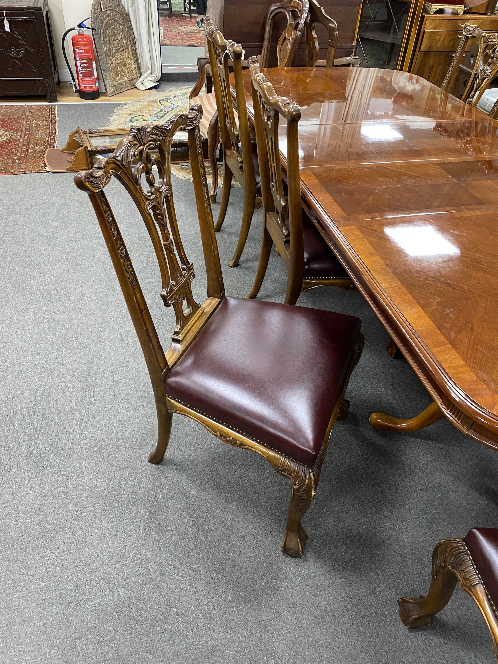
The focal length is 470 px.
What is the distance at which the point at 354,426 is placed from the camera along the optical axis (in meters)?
1.60

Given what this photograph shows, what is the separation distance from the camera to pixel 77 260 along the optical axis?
226 centimetres

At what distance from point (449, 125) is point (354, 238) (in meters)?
1.09

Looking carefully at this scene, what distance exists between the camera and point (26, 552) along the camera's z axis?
1244 mm

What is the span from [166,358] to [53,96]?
138 inches

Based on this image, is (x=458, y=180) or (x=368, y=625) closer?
(x=368, y=625)

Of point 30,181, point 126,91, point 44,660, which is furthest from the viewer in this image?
point 126,91

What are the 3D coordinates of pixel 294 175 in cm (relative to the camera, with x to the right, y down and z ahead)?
(13, -44, 131)

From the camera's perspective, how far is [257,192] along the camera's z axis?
211 cm

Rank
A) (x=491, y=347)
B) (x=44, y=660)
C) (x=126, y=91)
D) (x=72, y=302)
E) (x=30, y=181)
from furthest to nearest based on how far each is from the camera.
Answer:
1. (x=126, y=91)
2. (x=30, y=181)
3. (x=72, y=302)
4. (x=44, y=660)
5. (x=491, y=347)

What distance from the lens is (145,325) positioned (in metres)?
1.07

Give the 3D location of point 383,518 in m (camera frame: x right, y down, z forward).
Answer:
(0.39, 0.54, 1.36)

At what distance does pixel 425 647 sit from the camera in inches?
44.1

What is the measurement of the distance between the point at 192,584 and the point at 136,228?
5.94 feet

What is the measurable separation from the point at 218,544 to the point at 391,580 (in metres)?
0.47

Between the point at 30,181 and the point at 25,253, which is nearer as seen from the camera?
the point at 25,253

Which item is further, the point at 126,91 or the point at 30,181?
the point at 126,91

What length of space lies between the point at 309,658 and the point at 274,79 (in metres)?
2.32

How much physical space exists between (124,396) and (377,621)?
1027 mm

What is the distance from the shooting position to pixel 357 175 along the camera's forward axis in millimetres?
1482

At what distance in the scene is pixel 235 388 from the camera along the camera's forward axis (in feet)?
3.67

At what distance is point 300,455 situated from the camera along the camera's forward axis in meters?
1.05

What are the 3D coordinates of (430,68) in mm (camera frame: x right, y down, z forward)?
(1416, -2063, 3652)
